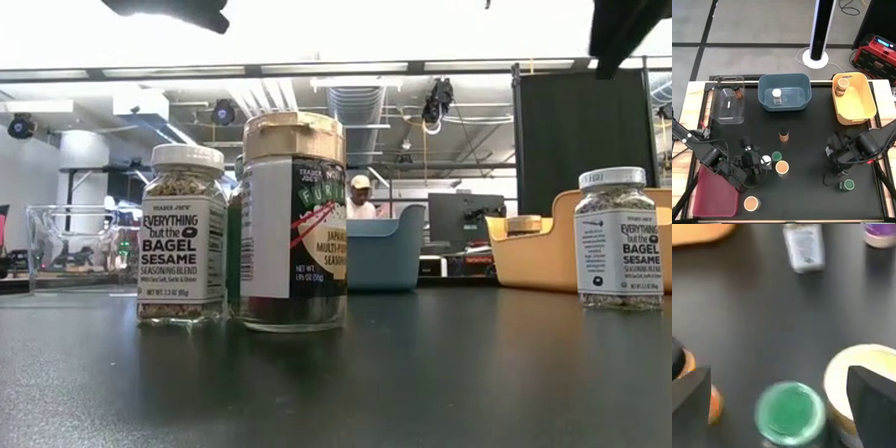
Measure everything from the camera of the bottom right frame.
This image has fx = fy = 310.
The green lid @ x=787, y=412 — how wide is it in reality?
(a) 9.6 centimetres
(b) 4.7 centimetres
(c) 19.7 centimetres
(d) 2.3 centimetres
b
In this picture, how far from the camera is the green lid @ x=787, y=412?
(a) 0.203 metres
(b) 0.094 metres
a
